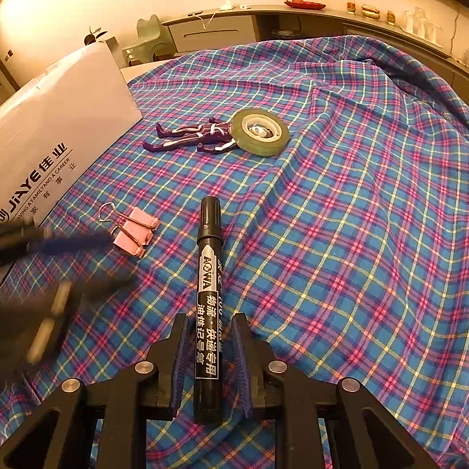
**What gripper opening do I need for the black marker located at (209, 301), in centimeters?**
1.3cm

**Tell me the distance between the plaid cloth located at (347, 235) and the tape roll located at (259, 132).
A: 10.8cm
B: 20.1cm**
A

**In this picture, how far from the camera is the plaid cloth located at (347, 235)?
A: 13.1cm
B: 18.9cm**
A

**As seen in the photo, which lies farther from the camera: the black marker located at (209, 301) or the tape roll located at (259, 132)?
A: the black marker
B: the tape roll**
B

